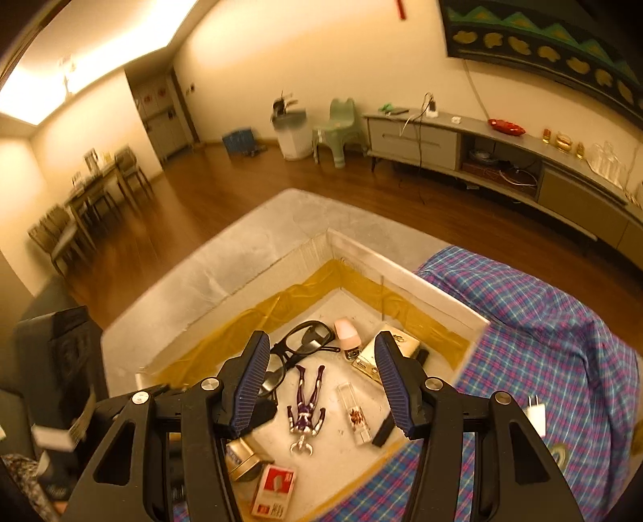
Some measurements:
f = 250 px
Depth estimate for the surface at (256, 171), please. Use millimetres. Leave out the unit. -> 2219
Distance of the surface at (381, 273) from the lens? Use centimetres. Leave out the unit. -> 27.1
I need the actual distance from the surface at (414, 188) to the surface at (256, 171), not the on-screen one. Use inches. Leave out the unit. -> 59.7
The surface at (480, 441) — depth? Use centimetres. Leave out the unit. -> 5.4
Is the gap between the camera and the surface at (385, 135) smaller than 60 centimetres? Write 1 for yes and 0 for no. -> 0
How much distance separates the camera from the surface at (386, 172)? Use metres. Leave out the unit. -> 1.664
